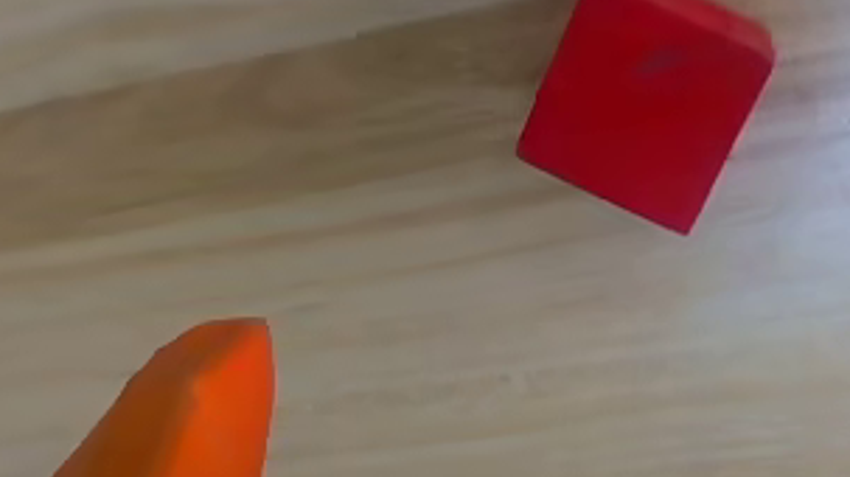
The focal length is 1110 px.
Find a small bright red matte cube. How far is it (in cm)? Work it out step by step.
Position in the image: (657, 77)
Opposite edges: (557, 53), (735, 136)
Size in pixels = √((735 − 557)² + (136 − 53)²) = 196 px
Actual size ≈ 3.8 cm
Depth = focal length × actual size / size in pixels = 1110 × 3.8 / 196 = 21.5 cm
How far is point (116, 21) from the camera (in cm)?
27.1
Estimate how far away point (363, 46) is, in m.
0.26
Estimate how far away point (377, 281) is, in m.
0.29
